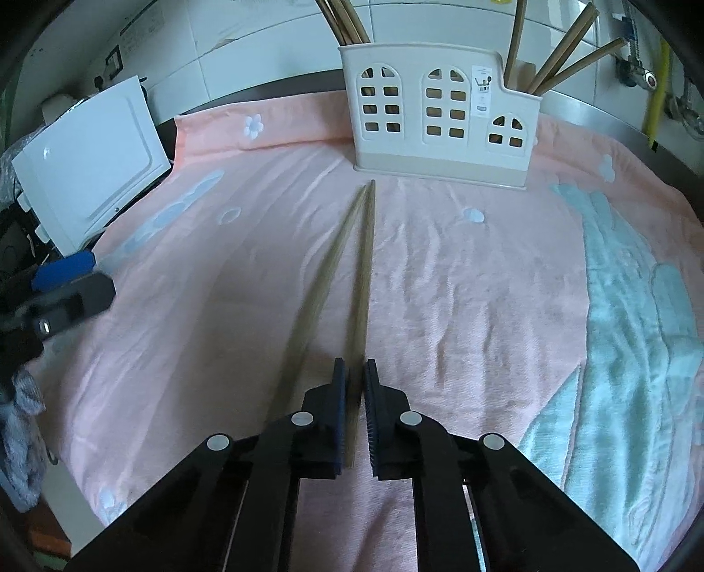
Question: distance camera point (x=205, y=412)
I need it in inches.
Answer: Its depth is about 4.8 in.

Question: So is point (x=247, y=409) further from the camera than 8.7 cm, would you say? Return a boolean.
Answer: True

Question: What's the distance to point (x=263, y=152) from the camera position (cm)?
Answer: Roughly 36.5 cm.

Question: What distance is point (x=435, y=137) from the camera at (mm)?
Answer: Around 216 mm.

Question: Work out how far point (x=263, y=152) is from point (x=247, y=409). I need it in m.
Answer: Approximately 0.385 m.

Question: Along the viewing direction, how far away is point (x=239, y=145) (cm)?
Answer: I'd say 39.2 cm.

